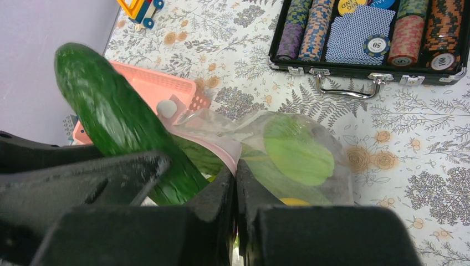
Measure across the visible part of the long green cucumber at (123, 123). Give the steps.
Real span ~ 4.2 cm
Opposite edges: (97, 146), (146, 104)
Apparent span = sqrt((146 - 97)**2 + (146 - 104)**2) = 65 px
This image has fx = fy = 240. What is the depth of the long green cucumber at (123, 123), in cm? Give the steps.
Distance = focal length * real span / apparent span = 240 * 4.2 / 65 = 15.5 cm
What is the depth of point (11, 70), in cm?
61.4
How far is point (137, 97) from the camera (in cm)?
15.5
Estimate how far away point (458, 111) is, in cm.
35.5
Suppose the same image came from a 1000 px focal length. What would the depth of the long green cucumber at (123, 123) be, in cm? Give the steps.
Distance = focal length * real span / apparent span = 1000 * 4.2 / 65 = 64.6 cm
